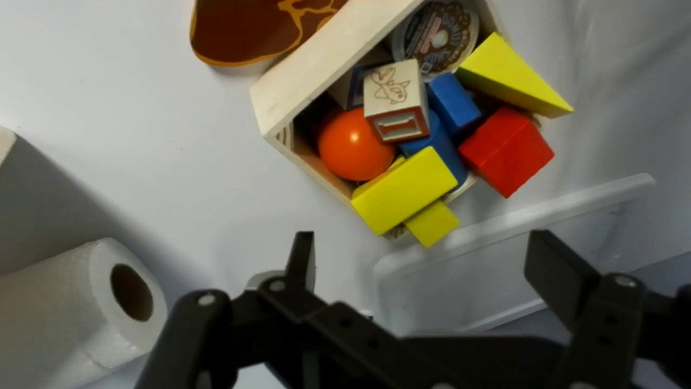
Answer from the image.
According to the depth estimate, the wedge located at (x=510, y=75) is 20.5 cm from the camera.
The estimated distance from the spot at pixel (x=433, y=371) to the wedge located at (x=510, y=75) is 17.6 cm.
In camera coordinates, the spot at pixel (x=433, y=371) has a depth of 7.4 cm.
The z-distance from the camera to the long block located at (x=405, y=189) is 23.4 cm.
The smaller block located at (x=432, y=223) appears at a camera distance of 25.8 cm.
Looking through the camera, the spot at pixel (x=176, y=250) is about 30.8 cm away.
